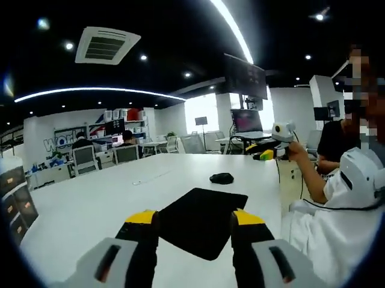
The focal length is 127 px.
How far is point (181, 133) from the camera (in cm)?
601.1
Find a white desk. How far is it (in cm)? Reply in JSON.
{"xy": [90, 198], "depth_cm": 37.5}
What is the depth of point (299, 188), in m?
1.485
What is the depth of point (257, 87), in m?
0.985
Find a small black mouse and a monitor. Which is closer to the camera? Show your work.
Small black mouse: at (222, 178), depth ≈ 48.9 cm
Monitor: at (246, 120), depth ≈ 107.8 cm
Comparison: 48.9 < 107.8
Closer: small black mouse
